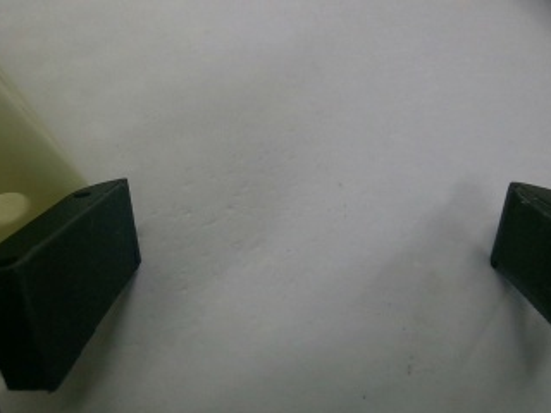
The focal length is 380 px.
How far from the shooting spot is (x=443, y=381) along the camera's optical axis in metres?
0.084

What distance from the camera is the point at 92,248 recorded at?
2.85 inches

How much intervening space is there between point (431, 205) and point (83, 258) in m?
0.085

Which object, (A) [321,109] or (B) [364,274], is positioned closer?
(B) [364,274]

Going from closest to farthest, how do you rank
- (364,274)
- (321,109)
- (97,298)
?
(97,298)
(364,274)
(321,109)

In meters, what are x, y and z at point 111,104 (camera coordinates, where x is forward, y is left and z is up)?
(0.118, 0.051, 0.032)

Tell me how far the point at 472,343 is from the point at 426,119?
6.5 cm

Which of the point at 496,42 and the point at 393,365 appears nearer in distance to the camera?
the point at 393,365

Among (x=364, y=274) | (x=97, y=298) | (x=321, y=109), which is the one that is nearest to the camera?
(x=97, y=298)

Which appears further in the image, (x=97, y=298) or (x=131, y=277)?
(x=131, y=277)

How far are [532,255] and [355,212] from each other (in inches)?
1.68

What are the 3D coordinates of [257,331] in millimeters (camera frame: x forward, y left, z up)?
(90, 4, -30)

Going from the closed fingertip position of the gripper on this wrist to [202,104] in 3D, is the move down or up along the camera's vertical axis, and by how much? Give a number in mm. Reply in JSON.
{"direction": "up", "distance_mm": 34}

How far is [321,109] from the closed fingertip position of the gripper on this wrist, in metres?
0.033

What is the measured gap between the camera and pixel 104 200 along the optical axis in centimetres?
7.7

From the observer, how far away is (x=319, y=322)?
0.090m

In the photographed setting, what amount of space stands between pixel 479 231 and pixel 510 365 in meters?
0.034

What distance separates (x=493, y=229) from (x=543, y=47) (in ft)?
0.247

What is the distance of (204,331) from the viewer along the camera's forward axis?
0.090m

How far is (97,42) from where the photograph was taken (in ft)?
0.420

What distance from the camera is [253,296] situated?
93 millimetres

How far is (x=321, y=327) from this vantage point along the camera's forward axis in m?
0.090

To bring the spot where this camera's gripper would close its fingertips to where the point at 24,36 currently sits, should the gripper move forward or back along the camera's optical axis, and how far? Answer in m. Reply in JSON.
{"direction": "forward", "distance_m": 0.018}

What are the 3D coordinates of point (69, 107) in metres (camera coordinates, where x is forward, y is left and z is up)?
(0.118, 0.063, 0.031)

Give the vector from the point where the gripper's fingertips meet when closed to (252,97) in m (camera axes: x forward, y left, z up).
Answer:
(0.007, 0.022, 0.036)

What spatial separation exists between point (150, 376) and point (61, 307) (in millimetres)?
32

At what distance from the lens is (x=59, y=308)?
0.208 ft
